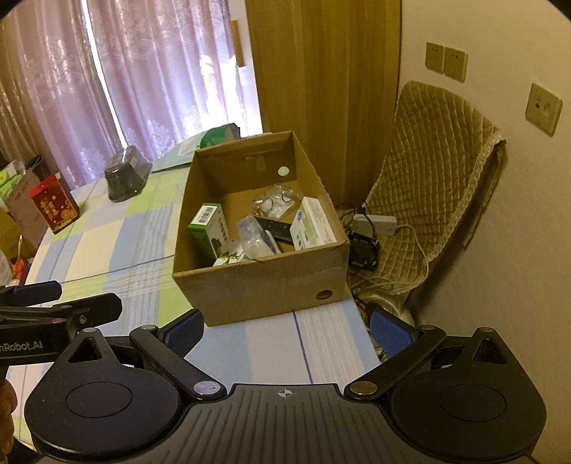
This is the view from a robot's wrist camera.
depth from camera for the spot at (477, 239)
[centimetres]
That's 61.6 cm.
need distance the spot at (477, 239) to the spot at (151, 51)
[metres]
It comes to 1.762 m.
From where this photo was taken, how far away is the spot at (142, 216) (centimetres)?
That's 58.8 cm.
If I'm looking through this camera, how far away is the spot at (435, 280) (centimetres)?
It's 86.3 cm away.
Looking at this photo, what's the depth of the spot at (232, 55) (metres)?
Its depth is about 1.192 m.
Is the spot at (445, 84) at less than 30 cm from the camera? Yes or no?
No.
